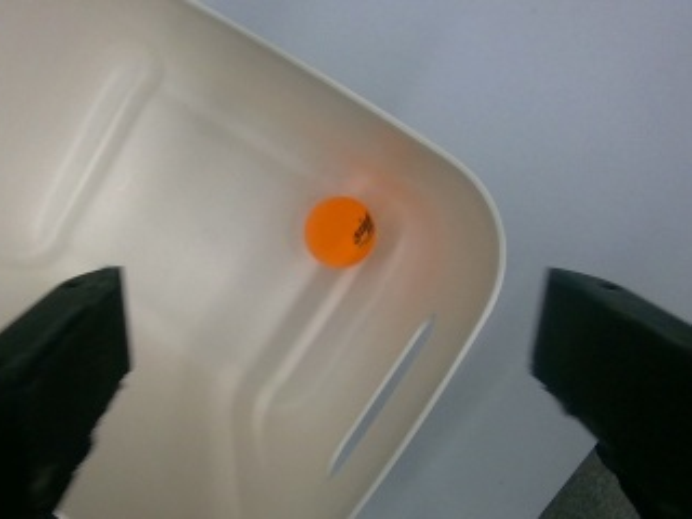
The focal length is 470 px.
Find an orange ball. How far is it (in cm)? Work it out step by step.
Position in the image: (338, 223)
Edges: (305, 232), (375, 232)
Apparent size = 375 - 305 = 70 px
Real size ≈ 4.3 cm
Depth = focal length × real size / apparent size = 470 × 4.3 / 70 = 28.9 cm
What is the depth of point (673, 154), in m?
0.260
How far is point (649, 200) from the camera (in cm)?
26.5
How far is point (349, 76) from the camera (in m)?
0.291
